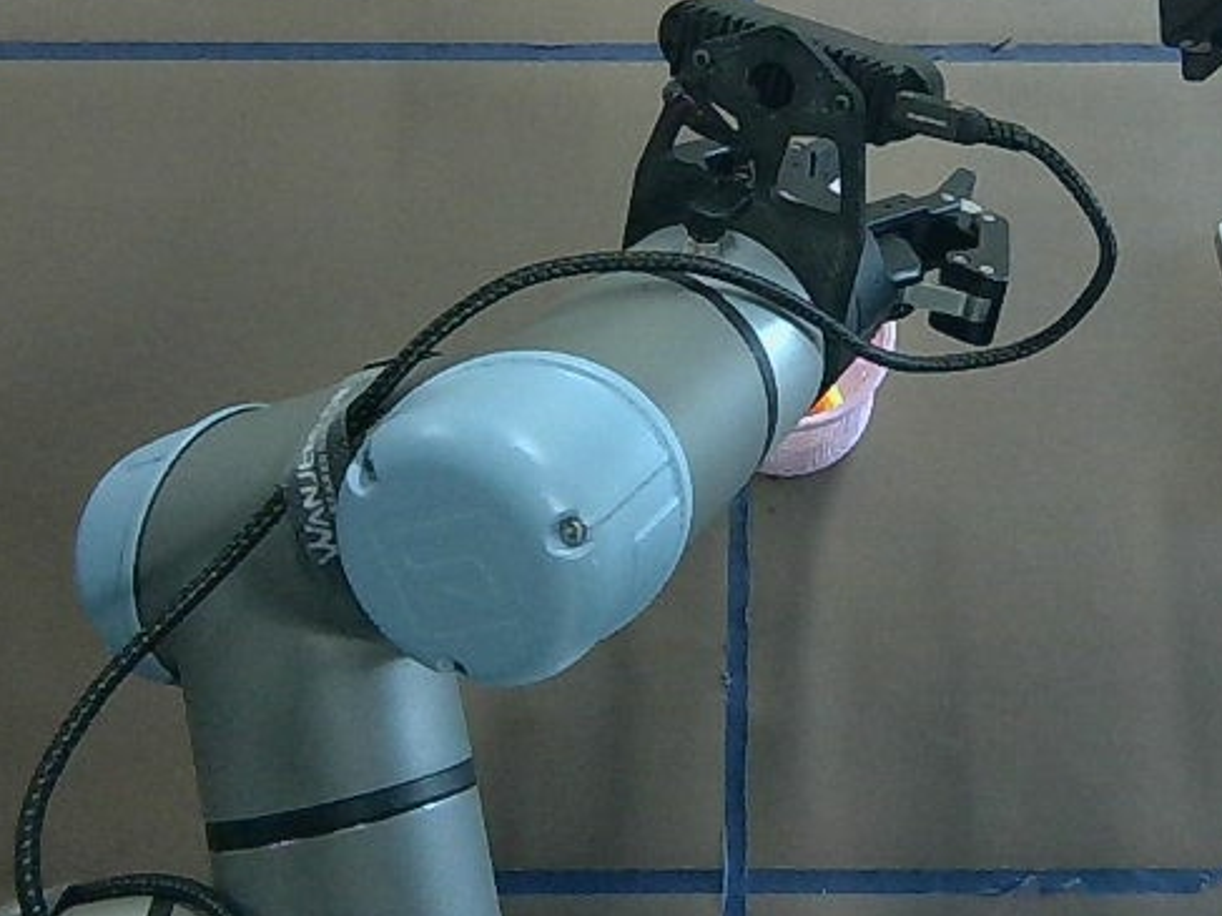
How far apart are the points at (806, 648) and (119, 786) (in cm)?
30.6
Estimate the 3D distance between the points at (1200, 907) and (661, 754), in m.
0.24
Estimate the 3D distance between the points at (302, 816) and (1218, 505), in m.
0.49
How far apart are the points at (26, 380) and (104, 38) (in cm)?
18.3
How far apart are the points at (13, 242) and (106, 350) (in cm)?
7.7
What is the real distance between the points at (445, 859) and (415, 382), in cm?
13.3
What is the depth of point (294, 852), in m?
0.46
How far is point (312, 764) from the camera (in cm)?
46.6
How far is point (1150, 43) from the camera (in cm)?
90.3
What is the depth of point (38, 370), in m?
0.83
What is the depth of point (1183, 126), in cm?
88.9
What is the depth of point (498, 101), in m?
0.89
